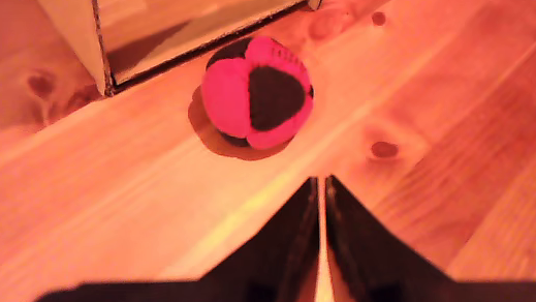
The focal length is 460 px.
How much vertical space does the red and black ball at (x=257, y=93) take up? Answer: It stands 4.3 cm high.
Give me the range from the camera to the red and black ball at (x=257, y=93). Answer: About 22.7 cm from the camera.
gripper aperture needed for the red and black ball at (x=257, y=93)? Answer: About 5.4 cm, judging by the image.
